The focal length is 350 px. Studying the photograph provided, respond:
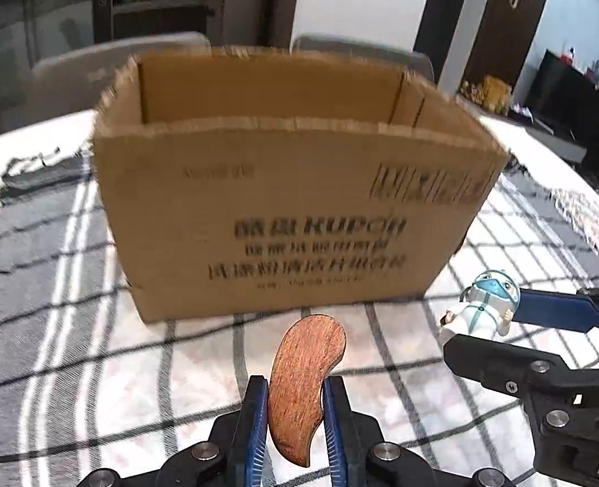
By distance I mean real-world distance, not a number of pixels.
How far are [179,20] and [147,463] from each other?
2.445 metres

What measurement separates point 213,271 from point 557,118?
389.1cm

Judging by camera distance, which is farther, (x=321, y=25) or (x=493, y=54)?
(x=493, y=54)

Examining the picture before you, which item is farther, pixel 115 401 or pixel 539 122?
pixel 539 122

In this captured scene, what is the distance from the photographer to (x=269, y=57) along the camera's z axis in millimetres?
249

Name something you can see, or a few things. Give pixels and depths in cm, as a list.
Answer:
- cardboard box (293, 211): 18.0 cm
- checked cloth (86, 367): 19.3 cm

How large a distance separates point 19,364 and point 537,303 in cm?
33.3

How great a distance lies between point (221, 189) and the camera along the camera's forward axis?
0.160m

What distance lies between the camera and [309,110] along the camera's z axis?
291 mm

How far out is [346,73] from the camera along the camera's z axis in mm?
272

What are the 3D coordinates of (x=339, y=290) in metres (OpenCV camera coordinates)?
(0.029, 0.033, 0.246)

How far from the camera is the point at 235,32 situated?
1369 mm

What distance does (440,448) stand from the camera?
0.614ft

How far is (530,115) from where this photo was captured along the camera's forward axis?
2419 millimetres

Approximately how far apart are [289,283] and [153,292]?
0.290ft

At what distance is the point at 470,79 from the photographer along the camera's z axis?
242.2 centimetres

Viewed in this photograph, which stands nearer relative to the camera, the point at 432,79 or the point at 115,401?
the point at 115,401

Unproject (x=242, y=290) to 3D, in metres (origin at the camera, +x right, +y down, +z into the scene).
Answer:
(-0.037, 0.030, 0.221)
